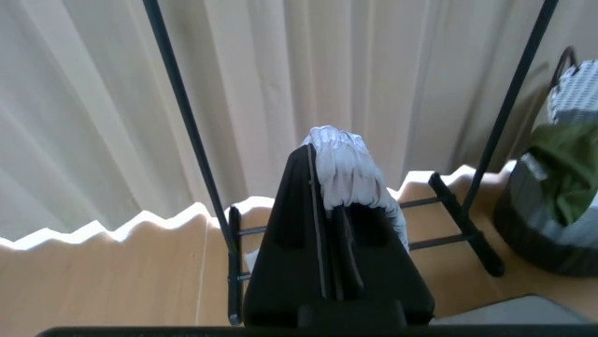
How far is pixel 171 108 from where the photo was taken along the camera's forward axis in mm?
832

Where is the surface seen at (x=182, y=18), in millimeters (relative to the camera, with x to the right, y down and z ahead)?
(-262, -342, 685)

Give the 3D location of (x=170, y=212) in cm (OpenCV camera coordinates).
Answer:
(-44.9, 15.5, 106.6)

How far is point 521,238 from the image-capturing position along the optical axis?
85.4cm

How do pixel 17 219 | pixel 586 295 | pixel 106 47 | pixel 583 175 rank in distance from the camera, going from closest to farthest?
1. pixel 583 175
2. pixel 106 47
3. pixel 586 295
4. pixel 17 219

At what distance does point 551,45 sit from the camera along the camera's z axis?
803 millimetres

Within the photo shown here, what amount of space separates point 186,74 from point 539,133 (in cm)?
80.7

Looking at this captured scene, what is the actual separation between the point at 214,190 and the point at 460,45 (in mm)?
758

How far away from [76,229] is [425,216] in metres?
1.232

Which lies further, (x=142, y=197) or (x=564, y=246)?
(x=142, y=197)

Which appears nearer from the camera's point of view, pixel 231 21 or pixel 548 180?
pixel 548 180

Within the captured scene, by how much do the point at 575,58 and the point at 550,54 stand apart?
0.187 ft

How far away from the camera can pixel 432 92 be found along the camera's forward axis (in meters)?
0.902

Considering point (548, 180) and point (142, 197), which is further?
point (142, 197)

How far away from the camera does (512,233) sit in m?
0.888

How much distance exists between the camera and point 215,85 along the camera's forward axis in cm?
82.5

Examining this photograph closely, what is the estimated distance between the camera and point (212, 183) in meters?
0.759

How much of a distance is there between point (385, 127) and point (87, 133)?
878 mm

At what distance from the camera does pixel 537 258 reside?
33.25 inches

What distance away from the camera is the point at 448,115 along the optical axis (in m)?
0.953

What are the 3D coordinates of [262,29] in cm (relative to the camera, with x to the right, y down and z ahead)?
(-8.4, -32.9, 71.6)

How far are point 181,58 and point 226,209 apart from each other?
55.5cm

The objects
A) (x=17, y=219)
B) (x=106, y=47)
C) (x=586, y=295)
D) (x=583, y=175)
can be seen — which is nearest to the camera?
(x=583, y=175)
